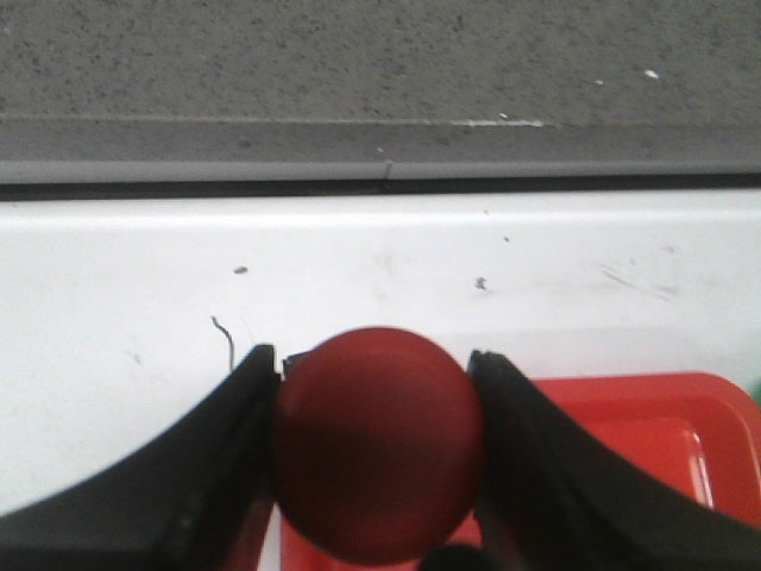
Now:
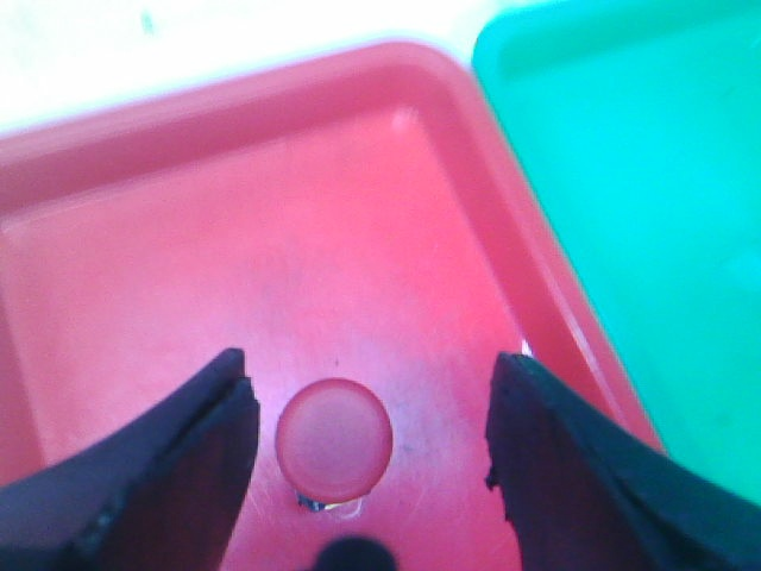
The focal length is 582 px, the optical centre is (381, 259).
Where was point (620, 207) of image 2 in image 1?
out of view
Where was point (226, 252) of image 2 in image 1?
hidden
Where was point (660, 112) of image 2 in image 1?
out of view
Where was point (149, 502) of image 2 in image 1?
on the gripper
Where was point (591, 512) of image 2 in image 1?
on the gripper
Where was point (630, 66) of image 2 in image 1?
out of view
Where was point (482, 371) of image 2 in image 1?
out of view
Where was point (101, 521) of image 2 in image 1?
on the gripper
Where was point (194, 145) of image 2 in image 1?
hidden
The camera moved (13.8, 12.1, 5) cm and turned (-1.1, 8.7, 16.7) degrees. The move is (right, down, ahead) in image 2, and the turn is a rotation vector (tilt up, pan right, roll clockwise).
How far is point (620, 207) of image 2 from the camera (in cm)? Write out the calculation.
In image 1: out of view, so can't triangulate
Depth by eye ≈ 31.8 cm
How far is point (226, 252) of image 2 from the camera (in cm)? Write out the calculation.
In image 1: hidden, so can't triangulate
Depth by eye ≈ 27.8 cm
